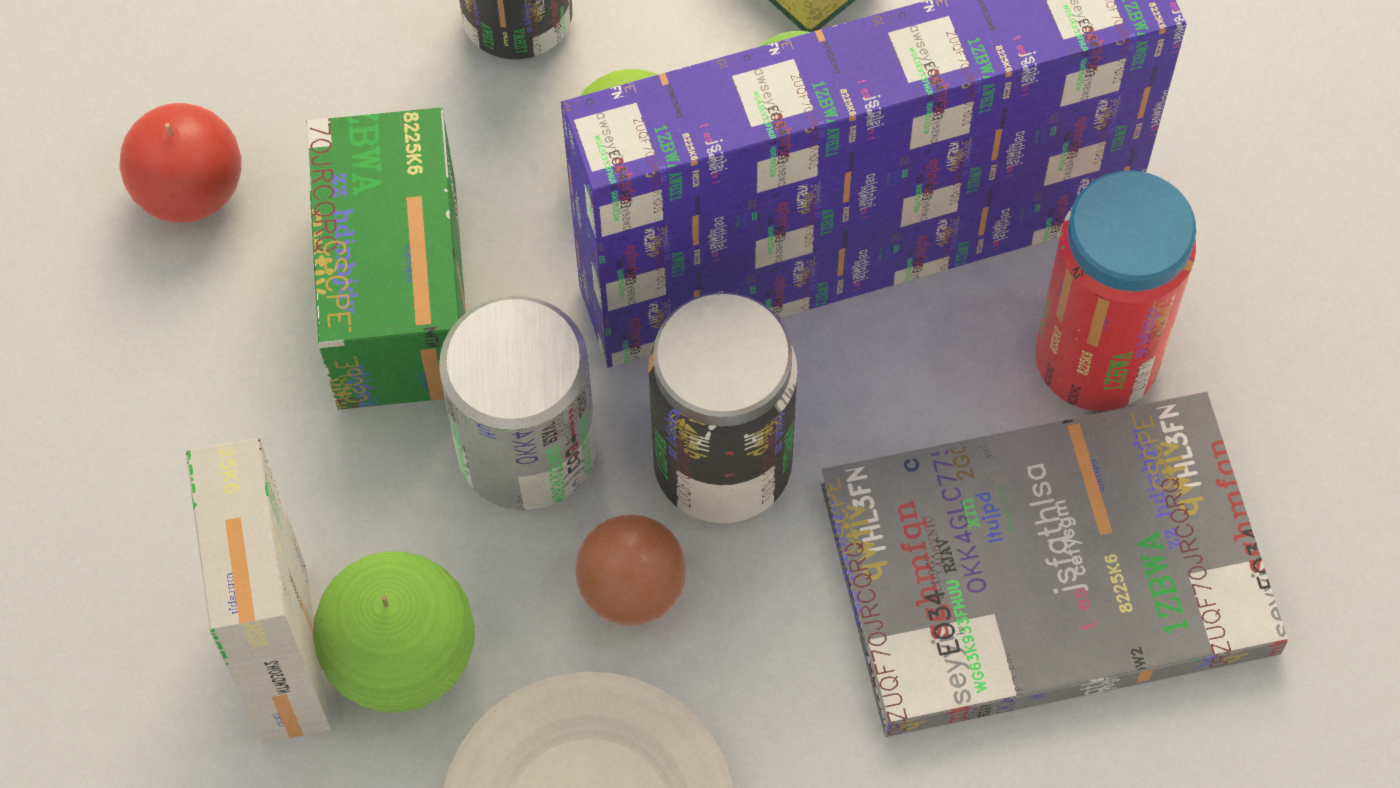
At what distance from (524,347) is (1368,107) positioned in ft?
1.697

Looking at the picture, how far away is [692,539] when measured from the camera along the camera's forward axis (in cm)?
146.2

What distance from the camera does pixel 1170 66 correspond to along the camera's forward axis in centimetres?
140.1

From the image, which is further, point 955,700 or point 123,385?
point 123,385

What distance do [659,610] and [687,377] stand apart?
0.430ft

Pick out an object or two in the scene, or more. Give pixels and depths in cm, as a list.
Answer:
- book (1050, 563): 143.3 cm
- box (384, 253): 144.5 cm

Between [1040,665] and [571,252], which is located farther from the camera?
[571,252]

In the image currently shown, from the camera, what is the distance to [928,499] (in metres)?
1.449

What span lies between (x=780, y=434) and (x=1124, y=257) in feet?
0.625

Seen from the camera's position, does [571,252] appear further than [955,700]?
Yes

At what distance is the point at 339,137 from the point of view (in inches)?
58.07

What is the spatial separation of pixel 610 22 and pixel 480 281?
18.1 centimetres

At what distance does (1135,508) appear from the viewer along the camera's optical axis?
144.6cm

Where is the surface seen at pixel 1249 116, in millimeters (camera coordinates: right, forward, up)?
(309, 1570, 156)

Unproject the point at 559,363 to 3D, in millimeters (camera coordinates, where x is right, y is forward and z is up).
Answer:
(-70, 1384, 15)

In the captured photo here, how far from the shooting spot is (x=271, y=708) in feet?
4.505

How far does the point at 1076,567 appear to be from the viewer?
4.697 ft

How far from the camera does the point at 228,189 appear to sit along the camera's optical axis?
1.518 meters
